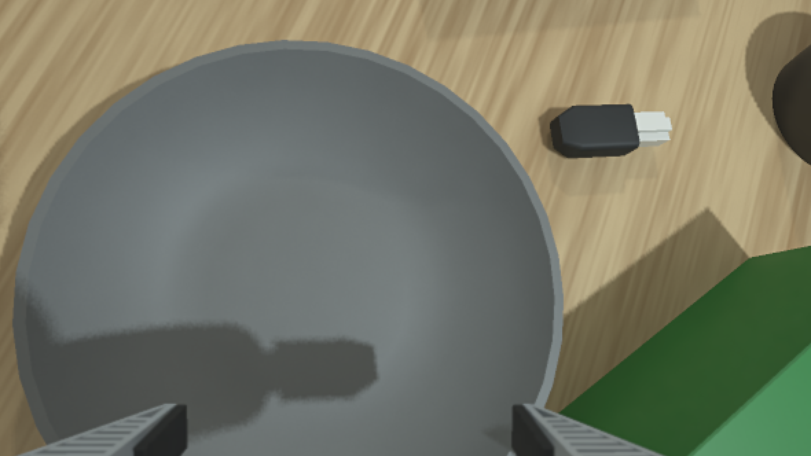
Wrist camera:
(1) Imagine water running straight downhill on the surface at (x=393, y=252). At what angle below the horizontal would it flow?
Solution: 0°
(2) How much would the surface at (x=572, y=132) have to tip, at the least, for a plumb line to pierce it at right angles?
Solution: 21°
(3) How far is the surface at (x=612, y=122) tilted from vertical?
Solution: 90°
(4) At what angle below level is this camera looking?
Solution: 73°
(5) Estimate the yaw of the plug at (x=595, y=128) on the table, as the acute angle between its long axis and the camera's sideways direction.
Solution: 7°
